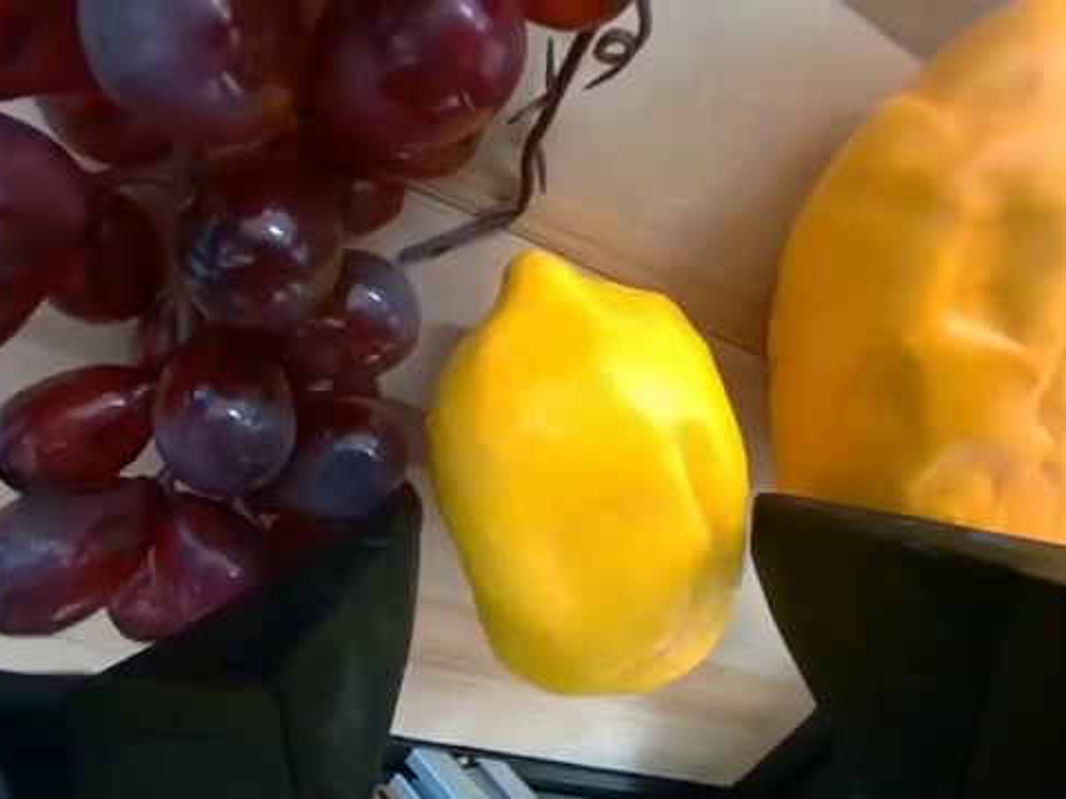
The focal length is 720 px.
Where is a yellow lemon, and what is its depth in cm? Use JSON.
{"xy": [587, 442], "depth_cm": 9.0}
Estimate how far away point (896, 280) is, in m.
0.090
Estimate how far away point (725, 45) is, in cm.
10.5
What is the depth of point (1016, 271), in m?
0.083
